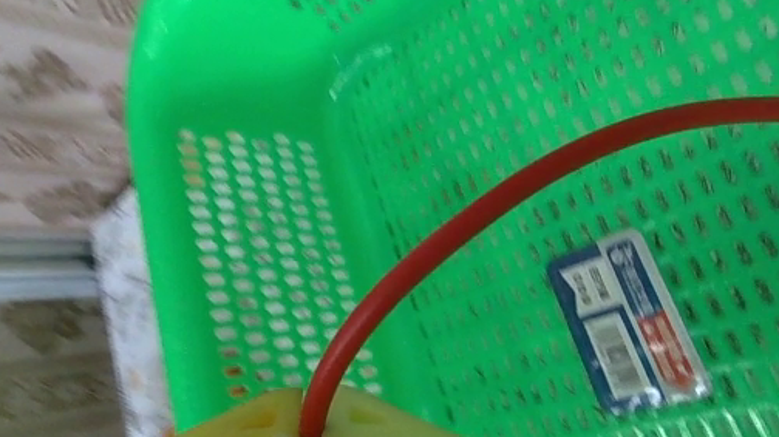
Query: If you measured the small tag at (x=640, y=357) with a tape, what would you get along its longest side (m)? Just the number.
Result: 0.054
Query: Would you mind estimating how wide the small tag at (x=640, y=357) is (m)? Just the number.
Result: 0.033
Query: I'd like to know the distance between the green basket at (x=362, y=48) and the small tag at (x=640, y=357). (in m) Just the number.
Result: 0.171
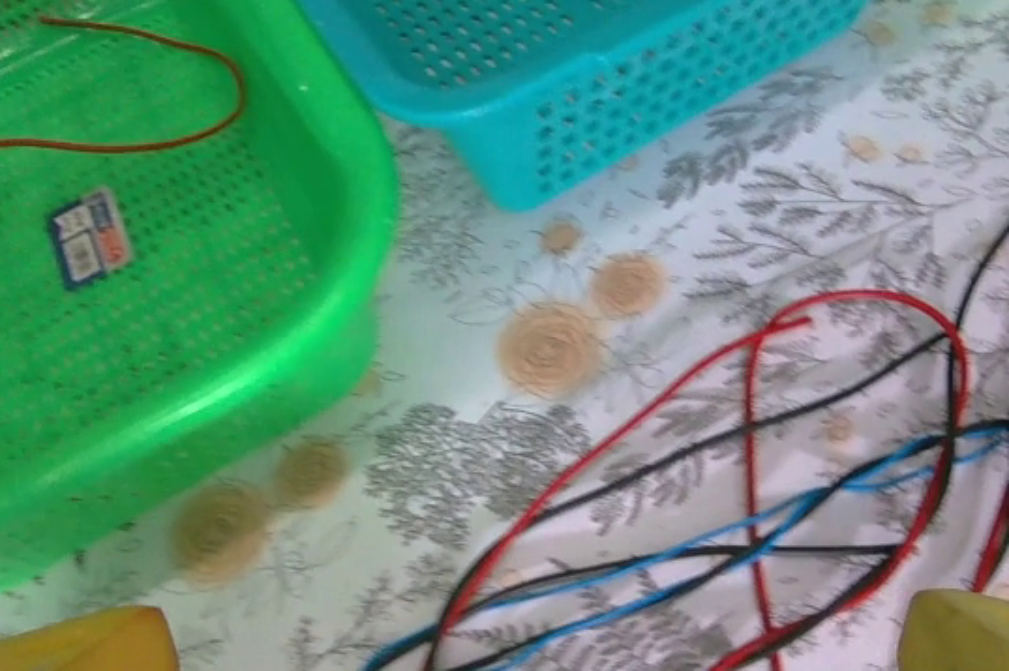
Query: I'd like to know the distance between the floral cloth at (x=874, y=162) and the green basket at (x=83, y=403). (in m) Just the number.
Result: 0.353
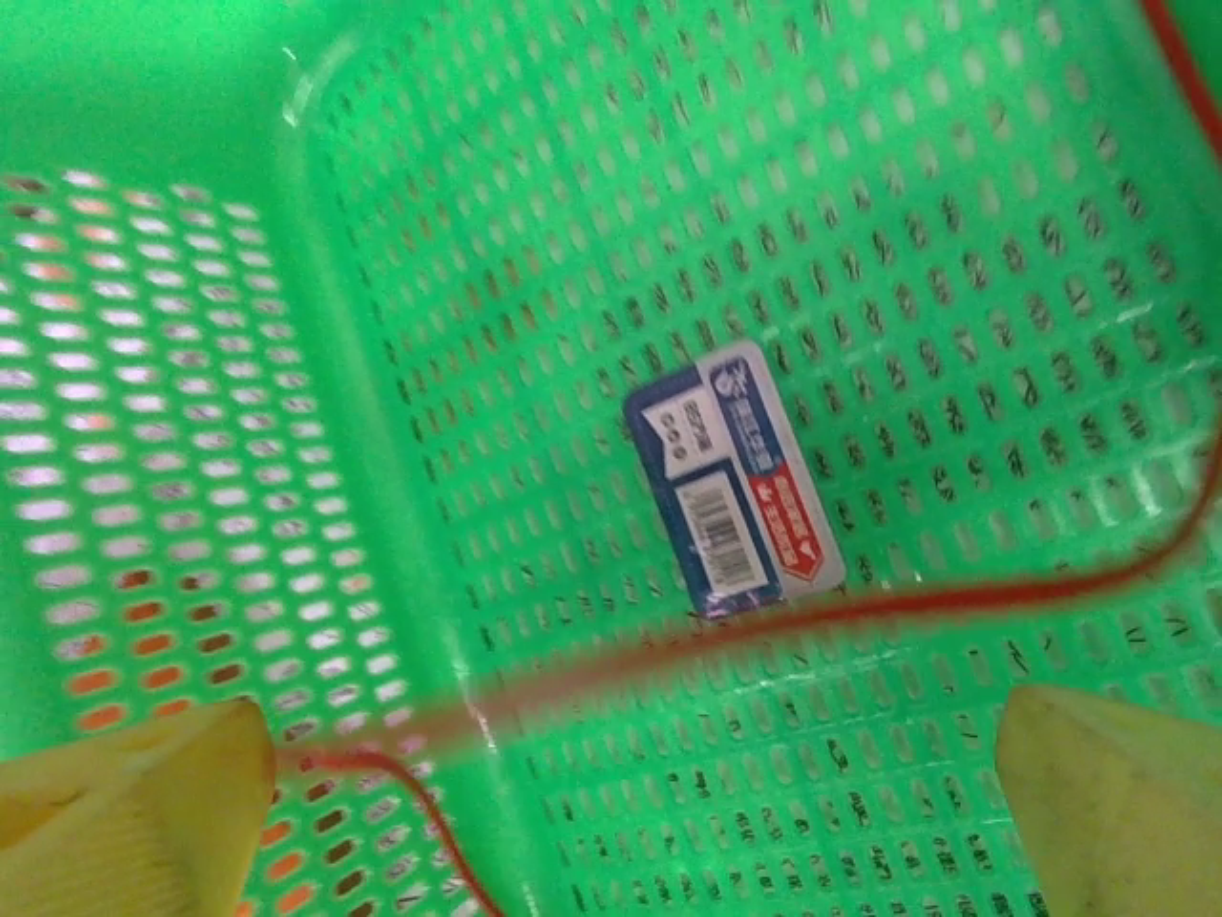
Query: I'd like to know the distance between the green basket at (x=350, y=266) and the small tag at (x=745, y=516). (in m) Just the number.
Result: 0.131
